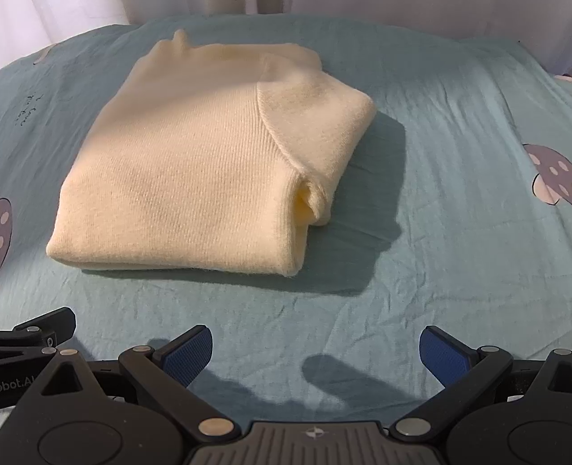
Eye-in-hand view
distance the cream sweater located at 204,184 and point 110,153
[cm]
About 8.3 centimetres.
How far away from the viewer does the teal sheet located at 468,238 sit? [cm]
About 21.8 centimetres.
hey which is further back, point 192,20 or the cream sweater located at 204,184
Point 192,20.
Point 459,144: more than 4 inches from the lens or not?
Yes.
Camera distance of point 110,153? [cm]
About 21.4 centimetres.
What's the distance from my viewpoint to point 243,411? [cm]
About 17.5 centimetres.
